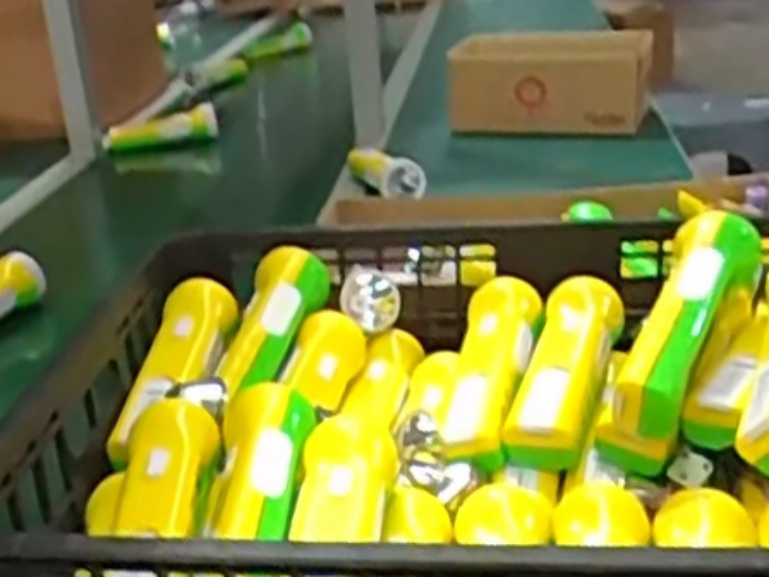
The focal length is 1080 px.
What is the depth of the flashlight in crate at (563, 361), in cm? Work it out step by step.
Endpoints: (597, 278), (532, 467)
True size ≈ 12.7 cm
Size in pixels = sqrt((597 - 532)^2 + (467 - 278)^2) = 200 px
Distance = focal length * true size / size in pixels = 1080 * 12.7 / 200 = 68.6 cm
